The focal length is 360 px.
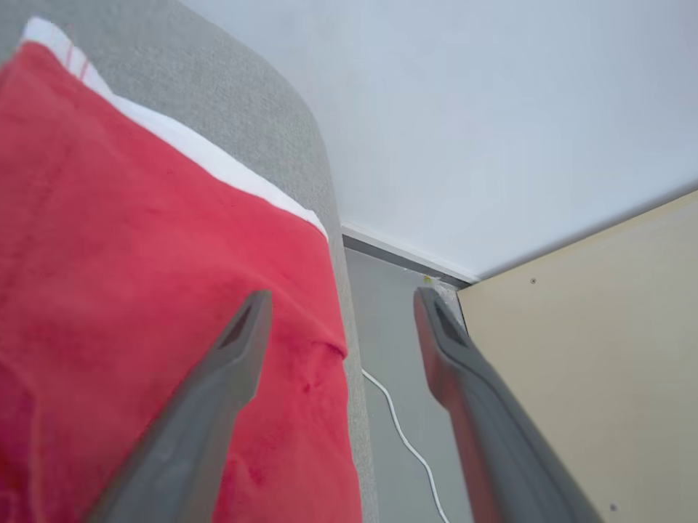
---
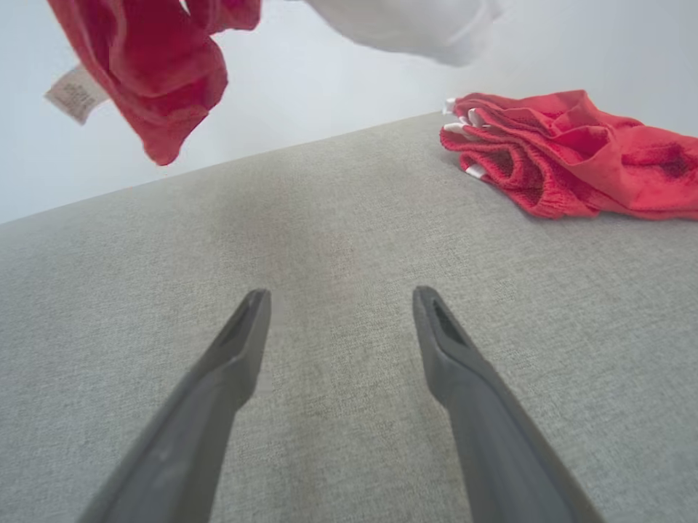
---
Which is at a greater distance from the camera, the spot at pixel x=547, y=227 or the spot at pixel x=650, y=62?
spot at pixel x=650, y=62
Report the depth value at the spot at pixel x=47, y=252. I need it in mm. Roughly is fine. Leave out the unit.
294
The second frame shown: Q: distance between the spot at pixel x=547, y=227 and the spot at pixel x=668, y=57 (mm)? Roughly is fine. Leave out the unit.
714
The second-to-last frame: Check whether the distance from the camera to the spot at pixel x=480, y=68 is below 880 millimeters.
yes
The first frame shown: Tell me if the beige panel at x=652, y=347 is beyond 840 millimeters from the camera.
no
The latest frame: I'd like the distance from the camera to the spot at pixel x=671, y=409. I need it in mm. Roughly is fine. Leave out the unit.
134
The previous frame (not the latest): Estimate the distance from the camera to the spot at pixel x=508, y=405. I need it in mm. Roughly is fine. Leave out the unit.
66
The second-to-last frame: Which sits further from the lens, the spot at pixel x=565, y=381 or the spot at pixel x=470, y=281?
spot at pixel x=470, y=281
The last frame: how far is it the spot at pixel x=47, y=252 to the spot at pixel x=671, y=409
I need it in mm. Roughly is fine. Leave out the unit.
422
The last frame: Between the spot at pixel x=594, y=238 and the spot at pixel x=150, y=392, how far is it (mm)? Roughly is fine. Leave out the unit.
261
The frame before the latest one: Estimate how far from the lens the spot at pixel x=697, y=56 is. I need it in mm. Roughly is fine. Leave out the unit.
439
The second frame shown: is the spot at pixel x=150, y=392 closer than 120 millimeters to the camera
no
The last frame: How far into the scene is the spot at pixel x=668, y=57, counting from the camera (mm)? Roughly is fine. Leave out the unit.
637
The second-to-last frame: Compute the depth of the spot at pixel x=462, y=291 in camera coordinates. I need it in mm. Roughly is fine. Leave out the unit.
998
